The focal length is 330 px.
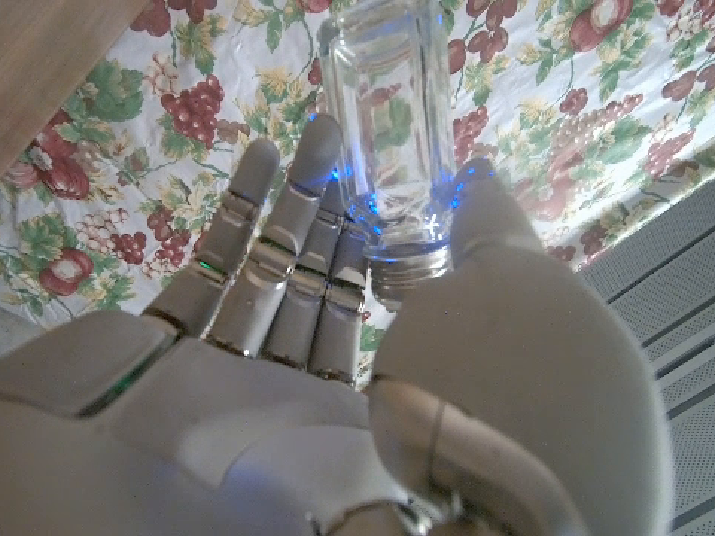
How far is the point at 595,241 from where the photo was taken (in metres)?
0.728

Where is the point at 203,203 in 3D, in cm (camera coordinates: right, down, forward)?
(-25.5, -9.8, 52.9)

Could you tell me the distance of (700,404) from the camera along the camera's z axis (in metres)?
1.274

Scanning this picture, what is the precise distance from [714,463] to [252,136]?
1.743 meters

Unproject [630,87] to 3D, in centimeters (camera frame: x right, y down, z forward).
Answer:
(44.5, -27.4, 60.7)

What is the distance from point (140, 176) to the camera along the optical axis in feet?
1.602

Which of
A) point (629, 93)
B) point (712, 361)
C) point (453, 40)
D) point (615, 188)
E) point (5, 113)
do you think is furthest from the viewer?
point (712, 361)

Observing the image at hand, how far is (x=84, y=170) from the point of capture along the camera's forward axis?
46.6cm

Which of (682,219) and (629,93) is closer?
(629,93)

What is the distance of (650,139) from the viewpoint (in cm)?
66.2

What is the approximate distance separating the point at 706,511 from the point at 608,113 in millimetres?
1389

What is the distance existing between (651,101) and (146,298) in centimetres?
93.9

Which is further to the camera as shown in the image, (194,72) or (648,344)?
(648,344)

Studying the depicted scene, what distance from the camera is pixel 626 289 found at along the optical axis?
4.508 ft

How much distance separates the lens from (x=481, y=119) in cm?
57.5

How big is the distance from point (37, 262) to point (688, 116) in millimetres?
1145

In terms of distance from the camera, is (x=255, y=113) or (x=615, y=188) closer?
(x=255, y=113)

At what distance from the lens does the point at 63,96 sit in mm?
397

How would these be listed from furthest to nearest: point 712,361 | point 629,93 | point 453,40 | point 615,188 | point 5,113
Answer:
point 712,361 > point 615,188 > point 629,93 > point 453,40 > point 5,113

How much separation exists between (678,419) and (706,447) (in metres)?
0.103

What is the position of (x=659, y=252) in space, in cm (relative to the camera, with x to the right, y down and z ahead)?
(111.1, -5.0, 136.1)

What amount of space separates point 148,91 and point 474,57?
1.565 ft

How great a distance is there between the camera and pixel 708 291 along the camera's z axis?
1.306 meters
